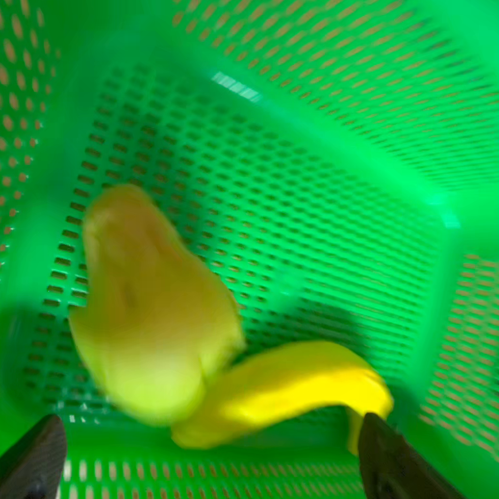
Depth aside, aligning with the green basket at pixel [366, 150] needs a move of 4.4 inches right and 1.7 inches up.
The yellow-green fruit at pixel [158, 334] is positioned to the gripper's left.
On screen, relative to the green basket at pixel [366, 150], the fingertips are lower.
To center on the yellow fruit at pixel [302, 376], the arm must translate right.
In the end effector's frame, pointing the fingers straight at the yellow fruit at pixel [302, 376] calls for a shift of 2.2 inches right and 2.2 inches down.
